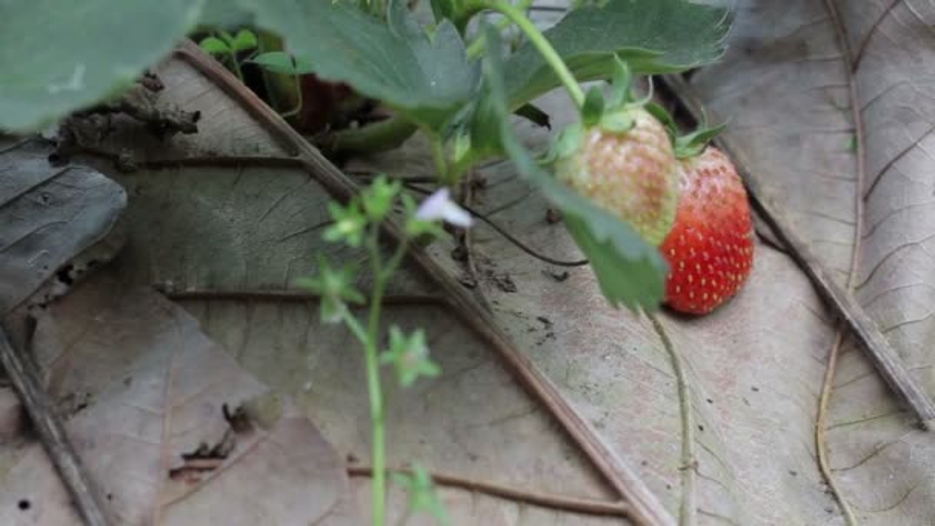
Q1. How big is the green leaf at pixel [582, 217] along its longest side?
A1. around 53 mm

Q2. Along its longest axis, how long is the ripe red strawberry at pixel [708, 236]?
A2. around 36 mm

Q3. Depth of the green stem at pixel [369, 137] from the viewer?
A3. around 338 mm

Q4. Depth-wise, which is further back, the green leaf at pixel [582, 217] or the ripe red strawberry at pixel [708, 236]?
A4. the ripe red strawberry

